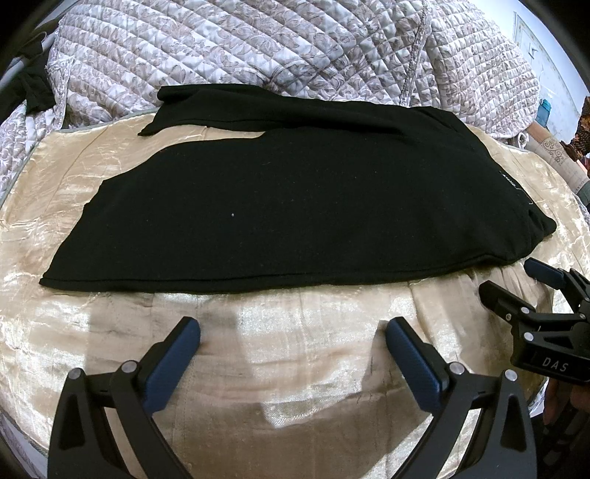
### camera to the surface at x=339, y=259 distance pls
125 mm

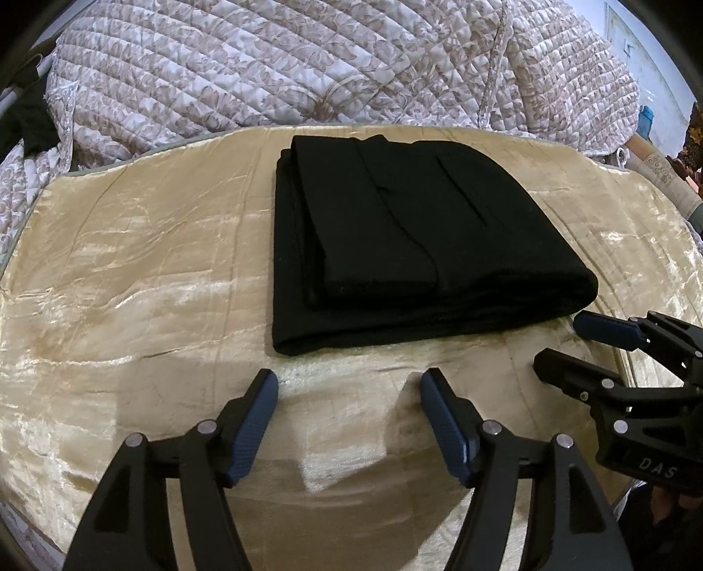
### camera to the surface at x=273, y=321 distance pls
123 mm

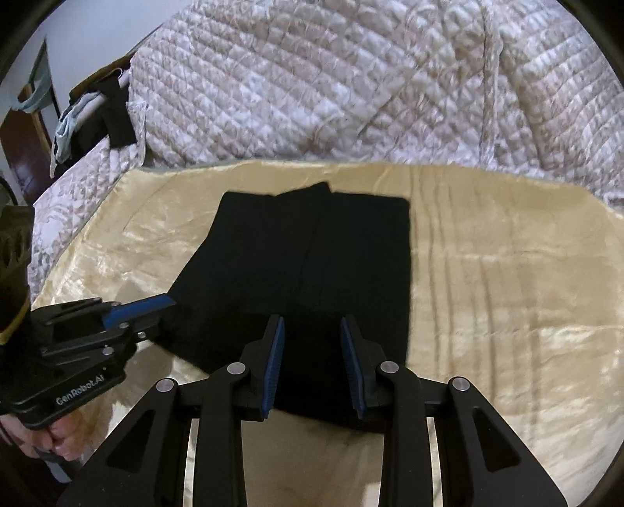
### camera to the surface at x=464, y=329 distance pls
144 mm

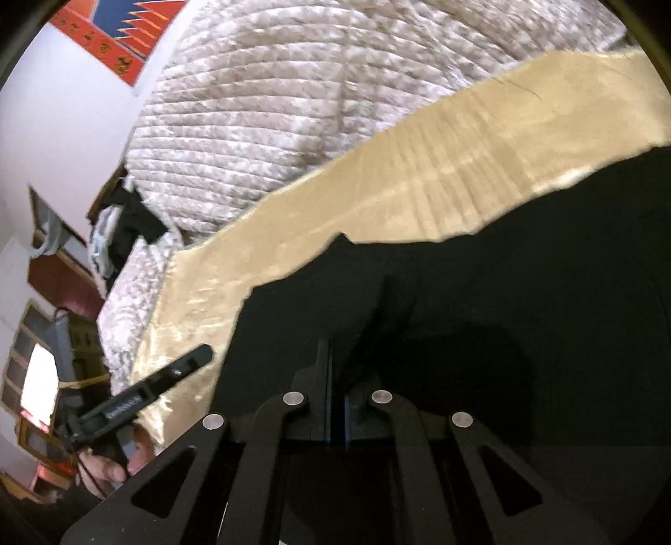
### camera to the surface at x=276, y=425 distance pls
65 mm

